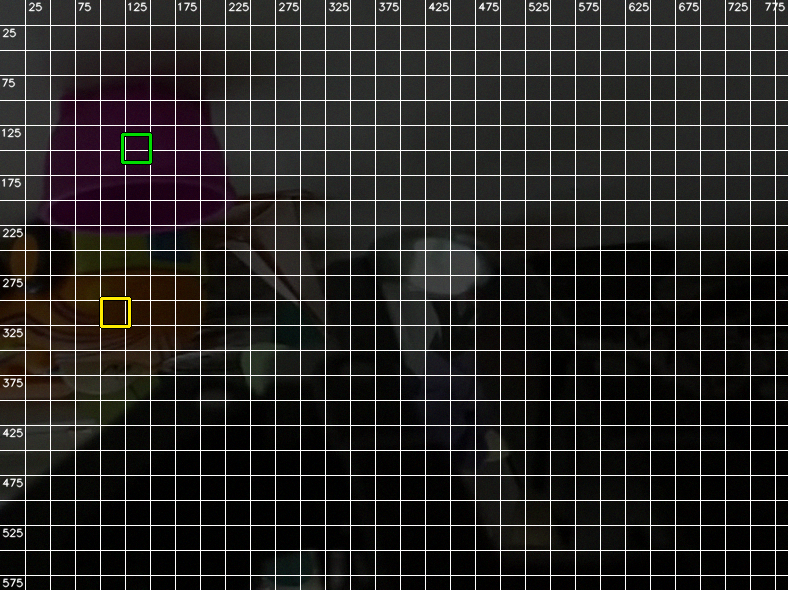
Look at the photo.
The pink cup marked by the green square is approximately 2 inches in width.
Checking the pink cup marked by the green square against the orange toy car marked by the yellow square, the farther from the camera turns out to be the orange toy car.
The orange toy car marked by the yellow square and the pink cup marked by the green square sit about 6 inches from each other.
